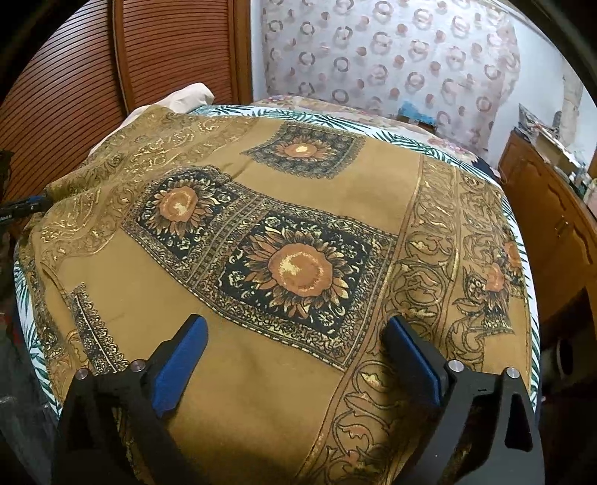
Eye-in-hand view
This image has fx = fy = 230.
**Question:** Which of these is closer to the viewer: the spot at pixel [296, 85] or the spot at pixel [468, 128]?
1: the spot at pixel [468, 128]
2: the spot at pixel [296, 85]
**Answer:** 1

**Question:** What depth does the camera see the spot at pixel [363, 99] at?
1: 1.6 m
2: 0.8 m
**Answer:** 1

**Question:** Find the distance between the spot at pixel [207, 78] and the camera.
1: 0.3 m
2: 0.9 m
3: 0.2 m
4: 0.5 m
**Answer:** 2

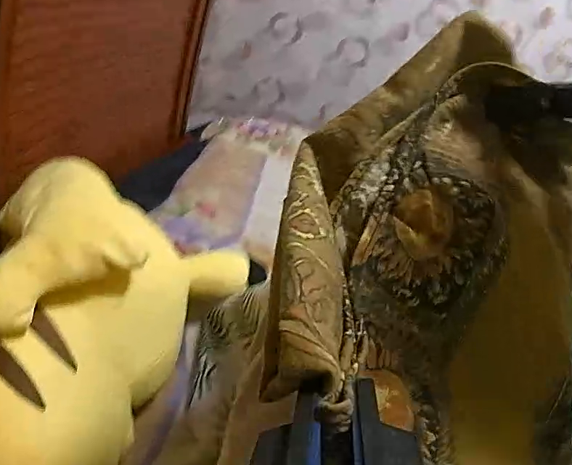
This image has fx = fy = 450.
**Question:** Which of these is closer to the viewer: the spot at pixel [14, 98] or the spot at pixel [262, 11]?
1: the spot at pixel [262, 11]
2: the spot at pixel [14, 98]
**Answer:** 2

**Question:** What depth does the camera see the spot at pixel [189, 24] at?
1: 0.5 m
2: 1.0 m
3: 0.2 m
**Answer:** 2

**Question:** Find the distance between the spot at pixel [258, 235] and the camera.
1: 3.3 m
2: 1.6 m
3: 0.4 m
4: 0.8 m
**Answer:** 4

